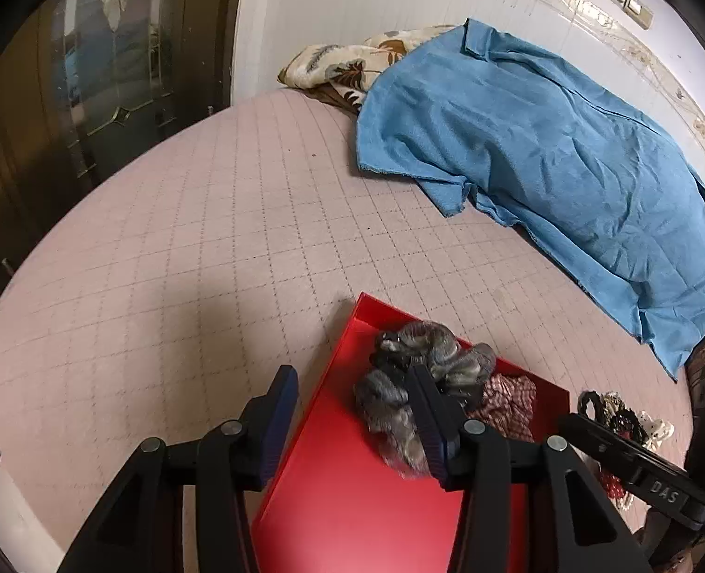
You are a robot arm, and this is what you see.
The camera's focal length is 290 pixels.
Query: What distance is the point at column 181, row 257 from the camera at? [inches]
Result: ~9.6 inches
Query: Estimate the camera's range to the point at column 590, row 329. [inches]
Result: ~12.9 inches
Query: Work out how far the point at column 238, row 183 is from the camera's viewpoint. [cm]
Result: ~32.6 centimetres
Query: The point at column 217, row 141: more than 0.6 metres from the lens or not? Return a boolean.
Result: false
